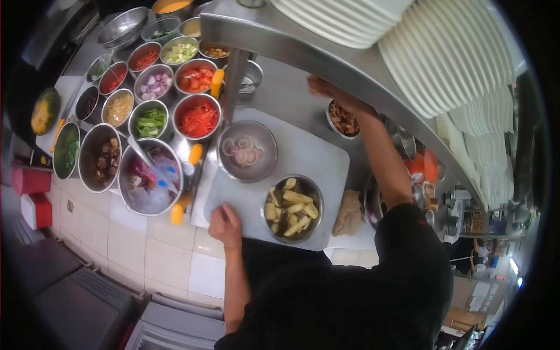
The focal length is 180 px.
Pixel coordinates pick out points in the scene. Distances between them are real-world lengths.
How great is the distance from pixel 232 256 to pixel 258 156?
27.4 centimetres

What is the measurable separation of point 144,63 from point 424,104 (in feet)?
2.32

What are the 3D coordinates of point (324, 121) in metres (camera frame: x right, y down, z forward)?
(0.183, -0.161, 0.605)

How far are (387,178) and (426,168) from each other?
0.47 metres

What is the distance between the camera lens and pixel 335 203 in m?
0.55

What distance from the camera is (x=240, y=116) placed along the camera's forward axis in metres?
0.50

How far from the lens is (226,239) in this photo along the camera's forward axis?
0.42m

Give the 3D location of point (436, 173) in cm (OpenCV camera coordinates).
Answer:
(76.6, 3.1, 57.1)

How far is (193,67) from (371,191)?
2.259 feet

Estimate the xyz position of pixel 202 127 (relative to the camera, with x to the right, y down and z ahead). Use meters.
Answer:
(-0.185, -0.104, 0.437)

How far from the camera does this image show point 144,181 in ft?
1.22

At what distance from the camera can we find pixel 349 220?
51.4 cm

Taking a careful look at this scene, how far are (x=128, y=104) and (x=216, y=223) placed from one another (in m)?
0.42

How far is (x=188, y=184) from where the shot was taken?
18.40 inches

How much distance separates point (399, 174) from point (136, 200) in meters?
0.58

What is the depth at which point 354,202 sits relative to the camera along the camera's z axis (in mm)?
535

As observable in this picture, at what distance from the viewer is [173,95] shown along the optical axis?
455mm

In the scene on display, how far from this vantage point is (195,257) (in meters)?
1.14
